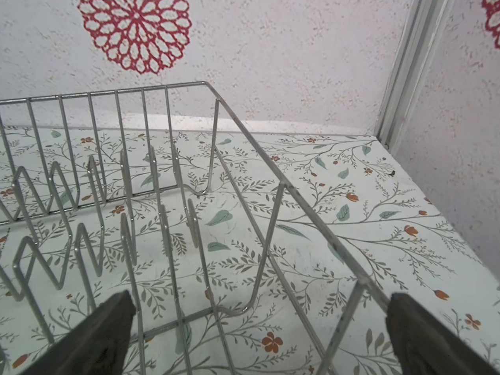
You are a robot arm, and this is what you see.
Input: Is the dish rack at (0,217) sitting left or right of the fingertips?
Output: Left
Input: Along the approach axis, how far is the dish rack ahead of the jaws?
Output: 16.7 cm
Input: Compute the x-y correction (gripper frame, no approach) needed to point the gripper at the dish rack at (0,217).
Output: Left by 27.8 cm; down by 9.3 cm
